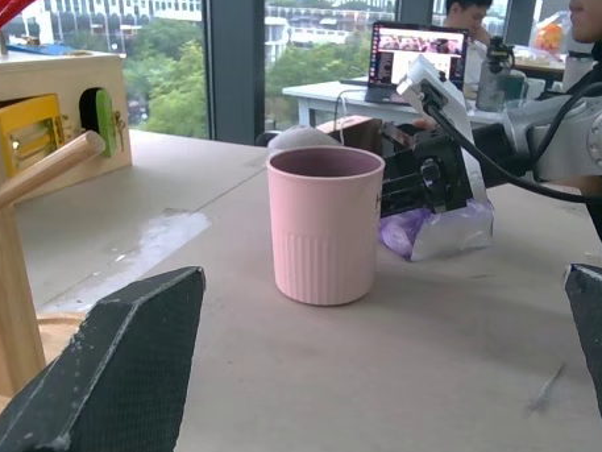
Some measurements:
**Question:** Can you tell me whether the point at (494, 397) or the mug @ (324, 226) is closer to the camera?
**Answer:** point at (494, 397)

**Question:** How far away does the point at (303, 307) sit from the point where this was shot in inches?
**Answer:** 13.9

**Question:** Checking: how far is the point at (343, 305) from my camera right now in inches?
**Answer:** 14.1

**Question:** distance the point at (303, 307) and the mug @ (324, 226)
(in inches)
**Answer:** 2.4

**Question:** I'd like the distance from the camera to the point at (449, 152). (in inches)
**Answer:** 14.0

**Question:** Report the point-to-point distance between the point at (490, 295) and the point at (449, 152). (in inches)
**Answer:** 4.2

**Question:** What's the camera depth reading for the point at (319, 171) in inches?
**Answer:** 14.8

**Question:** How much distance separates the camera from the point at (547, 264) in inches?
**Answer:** 16.3

